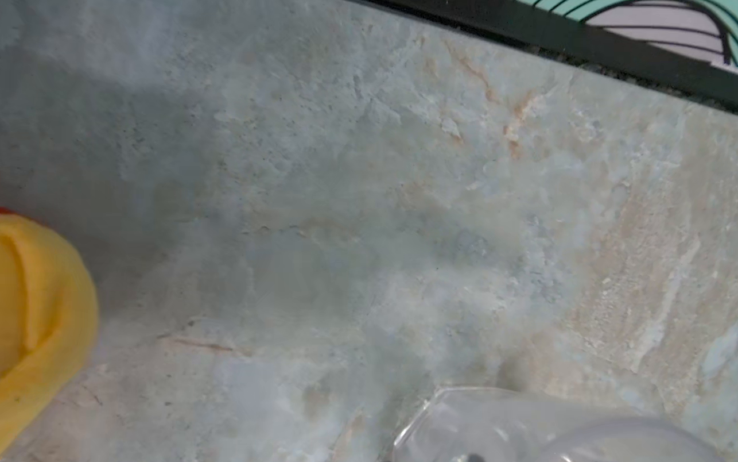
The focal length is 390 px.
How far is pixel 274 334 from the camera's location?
0.499ft

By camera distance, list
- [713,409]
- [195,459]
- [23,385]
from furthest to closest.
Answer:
1. [713,409]
2. [195,459]
3. [23,385]

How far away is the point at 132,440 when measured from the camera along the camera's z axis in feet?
0.465

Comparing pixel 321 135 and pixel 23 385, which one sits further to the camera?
pixel 321 135

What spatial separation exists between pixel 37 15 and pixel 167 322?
110 mm

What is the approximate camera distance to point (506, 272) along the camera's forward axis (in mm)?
167

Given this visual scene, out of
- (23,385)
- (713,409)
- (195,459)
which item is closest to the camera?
(23,385)

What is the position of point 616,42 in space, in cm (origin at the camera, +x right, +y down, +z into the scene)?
(14.5, -10.3, 21.3)

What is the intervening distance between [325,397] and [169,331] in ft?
0.194

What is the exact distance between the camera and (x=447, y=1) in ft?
0.654

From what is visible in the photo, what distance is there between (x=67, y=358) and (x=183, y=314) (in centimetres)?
5.0

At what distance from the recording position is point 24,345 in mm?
92

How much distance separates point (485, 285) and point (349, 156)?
7.8 centimetres

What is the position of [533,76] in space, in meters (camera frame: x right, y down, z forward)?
(0.082, -0.070, 0.184)

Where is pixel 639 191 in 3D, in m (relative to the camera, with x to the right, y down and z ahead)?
(0.140, -0.019, 0.183)

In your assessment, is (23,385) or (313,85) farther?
(313,85)

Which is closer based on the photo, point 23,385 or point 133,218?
point 23,385

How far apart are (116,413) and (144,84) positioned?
0.109 metres

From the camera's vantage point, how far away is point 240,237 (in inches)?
6.16

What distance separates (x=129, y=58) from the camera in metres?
0.162

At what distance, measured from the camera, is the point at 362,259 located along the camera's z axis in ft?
0.527

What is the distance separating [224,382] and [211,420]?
13 mm

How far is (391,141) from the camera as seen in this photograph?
170 millimetres
